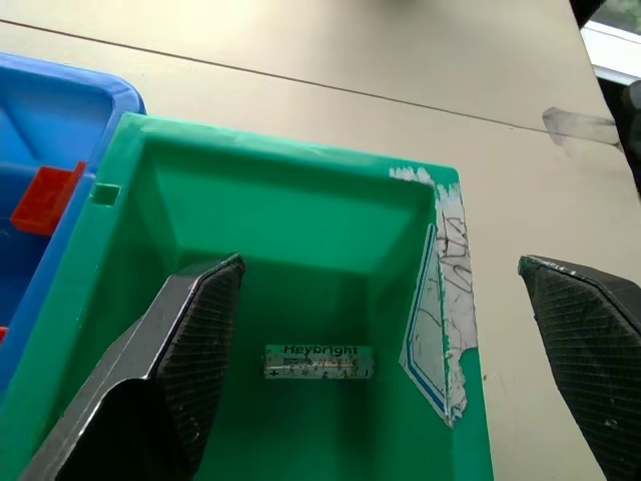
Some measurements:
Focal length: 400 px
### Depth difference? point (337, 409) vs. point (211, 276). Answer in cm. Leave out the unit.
9.7

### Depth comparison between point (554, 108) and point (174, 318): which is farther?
point (554, 108)

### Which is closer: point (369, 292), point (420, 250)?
point (420, 250)

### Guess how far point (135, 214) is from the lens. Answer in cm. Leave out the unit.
13.5

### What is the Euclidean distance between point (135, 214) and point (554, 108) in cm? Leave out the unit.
35.2

